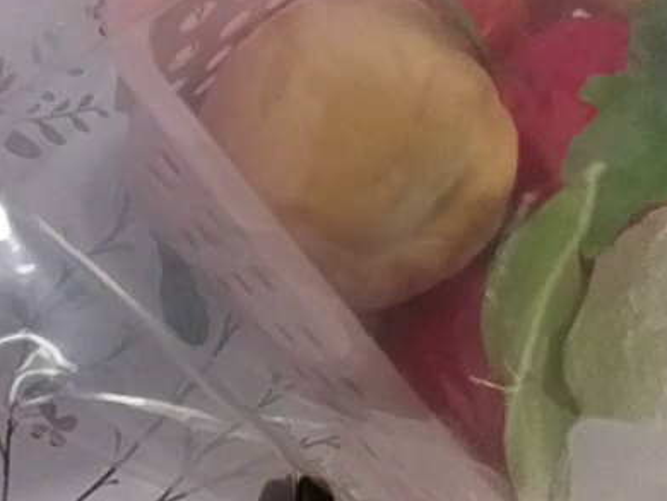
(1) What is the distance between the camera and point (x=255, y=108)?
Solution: Approx. 0.111 metres.
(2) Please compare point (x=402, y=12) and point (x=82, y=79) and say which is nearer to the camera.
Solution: Point (x=402, y=12).
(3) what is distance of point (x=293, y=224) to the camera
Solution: Approx. 0.112 metres.
